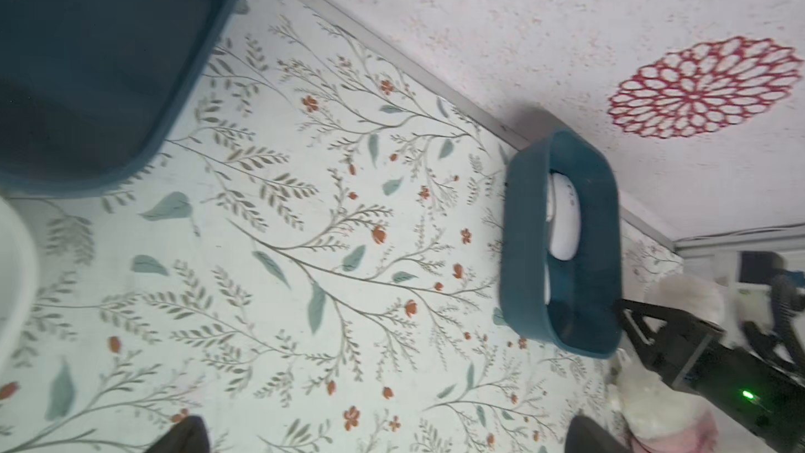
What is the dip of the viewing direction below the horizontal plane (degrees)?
53°

